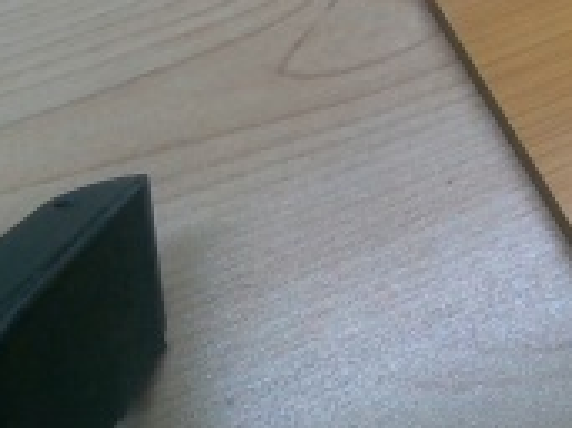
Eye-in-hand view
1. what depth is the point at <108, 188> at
roughly 8.5 cm
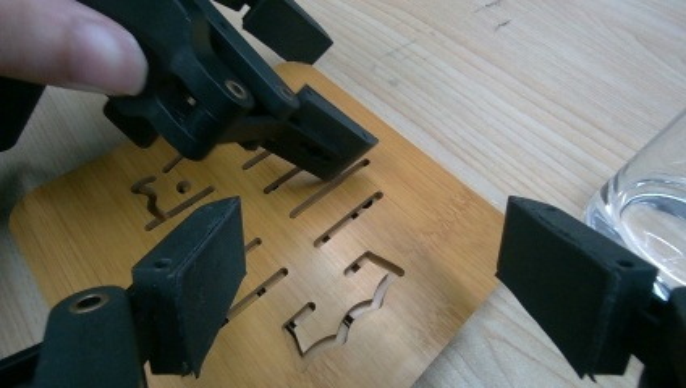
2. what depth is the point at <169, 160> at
roughly 14.4 cm
